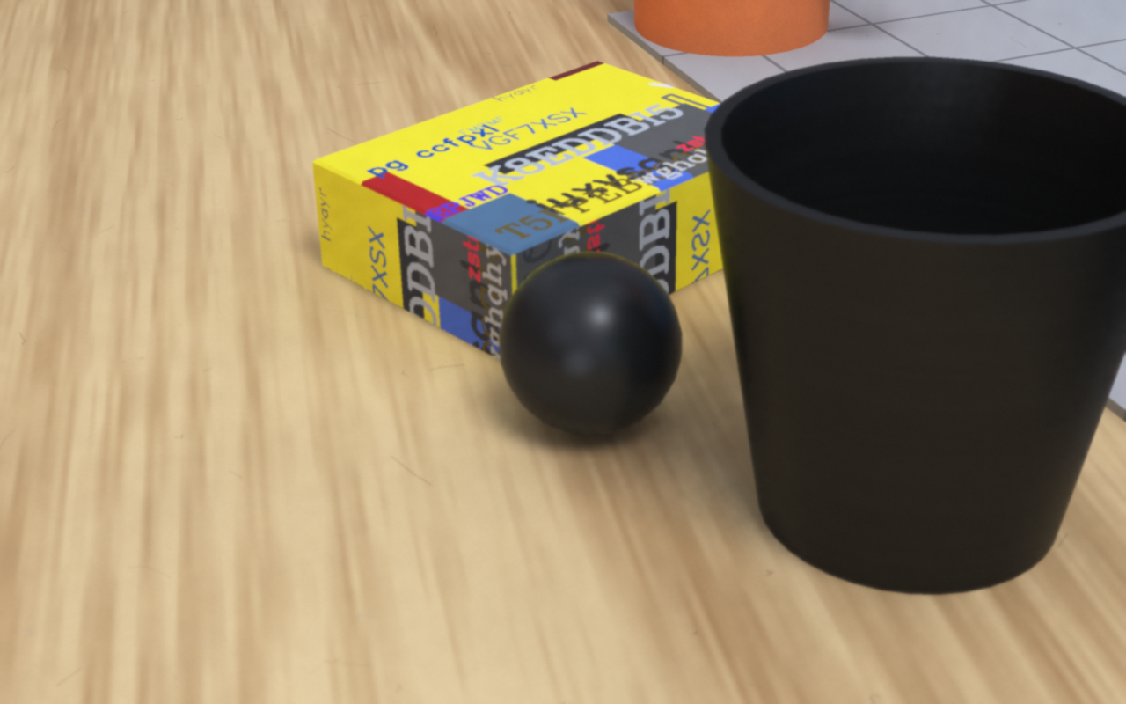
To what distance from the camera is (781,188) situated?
1.090ft

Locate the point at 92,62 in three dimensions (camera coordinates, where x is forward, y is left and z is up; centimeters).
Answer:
(56.9, 15.7, 9.7)

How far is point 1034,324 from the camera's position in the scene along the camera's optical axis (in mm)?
275

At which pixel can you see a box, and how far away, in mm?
(522, 195), 397 mm

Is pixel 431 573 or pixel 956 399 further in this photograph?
pixel 431 573

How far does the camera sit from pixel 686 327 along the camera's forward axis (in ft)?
1.321

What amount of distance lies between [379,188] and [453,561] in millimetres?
113

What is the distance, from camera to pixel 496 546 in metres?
0.328

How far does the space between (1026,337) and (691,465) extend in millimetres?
94

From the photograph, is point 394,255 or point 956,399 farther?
point 394,255

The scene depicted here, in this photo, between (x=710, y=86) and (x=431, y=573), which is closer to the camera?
(x=431, y=573)

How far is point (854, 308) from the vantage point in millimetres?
278

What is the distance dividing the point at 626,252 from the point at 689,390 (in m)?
0.040

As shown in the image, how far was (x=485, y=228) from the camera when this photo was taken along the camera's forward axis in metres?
0.382

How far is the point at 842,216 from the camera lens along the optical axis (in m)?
0.342

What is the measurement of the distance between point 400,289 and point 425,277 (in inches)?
0.48

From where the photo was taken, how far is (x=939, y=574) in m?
0.309

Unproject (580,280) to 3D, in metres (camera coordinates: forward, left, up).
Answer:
(0.343, -0.003, 0.014)
